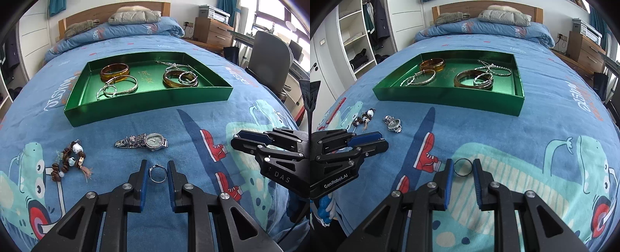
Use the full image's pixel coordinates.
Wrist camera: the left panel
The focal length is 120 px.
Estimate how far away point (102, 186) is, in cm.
11.3
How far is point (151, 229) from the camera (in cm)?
9.0
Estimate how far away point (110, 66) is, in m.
0.257
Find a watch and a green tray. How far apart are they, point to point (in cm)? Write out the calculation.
Watch: pixel (143, 143), depth ≈ 14.2 cm
Green tray: pixel (149, 106), depth ≈ 17.2 cm
Gap in the image plane ≈ 5.2 cm
Depth gap = 17.2 − 14.2 = 3.0 cm
Distance = √(gap in the image plane² + depth gap²) = √(5.2² + 3.0²) = 6.0 cm
